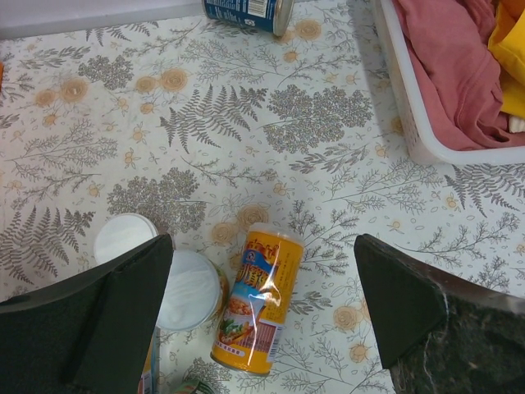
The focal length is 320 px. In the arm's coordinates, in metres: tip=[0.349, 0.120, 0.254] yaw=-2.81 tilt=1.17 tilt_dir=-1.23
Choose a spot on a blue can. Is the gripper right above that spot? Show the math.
Blue can: at (268, 16)
Going straight down, the gripper lands at: (272, 272)
Error right in the image ~ -0.002 m
Error up in the image ~ 0.334 m
Image right, in the arm's axes = (cos(yaw), sin(yaw)) = (cos(-2.81), sin(-2.81)) = (-0.946, -0.326)
Image up, in the arm's axes = (-sin(yaw), cos(yaw)) = (0.326, -0.946)
Move = error right * image right + error up * image up = -0.002 * (-0.946, -0.326) + 0.334 * (0.326, -0.946) = (0.111, -0.315) m
Target = tip + move = (0.349, 0.120) + (0.111, -0.315) = (0.460, -0.195) m
Distance to move = sqrt(0.111**2 + (-0.315)**2) = 0.334 m
Lined up (within 0.02 m)? 0.334 >= 0.02, so no
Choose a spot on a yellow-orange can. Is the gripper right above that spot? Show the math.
Yellow-orange can: at (252, 322)
Going straight down, the gripper lands at: (272, 272)
Error right in the image ~ -0.020 m
Error up in the image ~ -0.048 m
Image right, in the arm's axes = (cos(yaw), sin(yaw)) = (cos(-2.81), sin(-2.81)) = (-0.946, -0.326)
Image up, in the arm's axes = (-sin(yaw), cos(yaw)) = (0.326, -0.946)
Move = error right * image right + error up * image up = -0.020 * (-0.946, -0.326) + (-0.048) * (0.326, -0.946) = (0.003, 0.052) m
Target = tip + move = (0.349, 0.120) + (0.003, 0.052) = (0.352, 0.172) m
Distance to move = sqrt(0.003**2 + 0.052**2) = 0.052 m
Lined up (within 0.02 m)? 0.052 >= 0.02, so no
